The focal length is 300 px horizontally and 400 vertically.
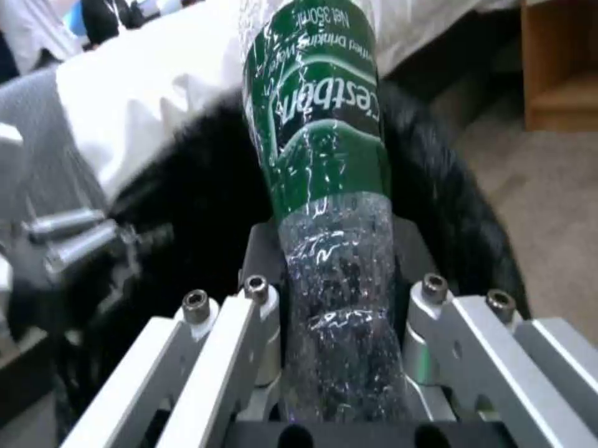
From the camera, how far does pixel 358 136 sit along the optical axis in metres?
0.096

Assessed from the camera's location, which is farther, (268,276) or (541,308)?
(541,308)

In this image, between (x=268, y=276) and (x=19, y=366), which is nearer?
(x=268, y=276)

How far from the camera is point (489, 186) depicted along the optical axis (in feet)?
2.677

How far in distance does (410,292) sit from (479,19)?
3.422 ft

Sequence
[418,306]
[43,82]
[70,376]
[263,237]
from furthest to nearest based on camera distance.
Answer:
[43,82] → [70,376] → [263,237] → [418,306]

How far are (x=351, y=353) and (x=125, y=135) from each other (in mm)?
508

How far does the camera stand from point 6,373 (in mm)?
523

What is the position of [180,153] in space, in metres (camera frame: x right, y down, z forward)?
(-0.093, -0.042, 0.233)

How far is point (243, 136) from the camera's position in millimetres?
237

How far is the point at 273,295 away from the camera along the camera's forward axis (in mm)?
87

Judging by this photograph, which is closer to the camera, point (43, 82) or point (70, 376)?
point (70, 376)

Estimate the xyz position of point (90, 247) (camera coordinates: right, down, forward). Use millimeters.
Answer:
(-136, 10, 195)

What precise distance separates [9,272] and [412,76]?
850 millimetres

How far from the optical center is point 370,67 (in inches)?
4.24

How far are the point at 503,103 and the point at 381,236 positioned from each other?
4.400 feet

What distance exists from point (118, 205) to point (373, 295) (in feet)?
0.665

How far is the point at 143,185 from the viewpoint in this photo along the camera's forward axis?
0.226 m

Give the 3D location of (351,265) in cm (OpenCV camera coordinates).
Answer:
(1.5, 0.9, 8.9)

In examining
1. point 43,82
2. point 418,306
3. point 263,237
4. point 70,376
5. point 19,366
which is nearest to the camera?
point 418,306

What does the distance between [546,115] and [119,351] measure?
113.3cm

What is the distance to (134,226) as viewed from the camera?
22.2 centimetres

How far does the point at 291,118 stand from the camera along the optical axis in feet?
0.323
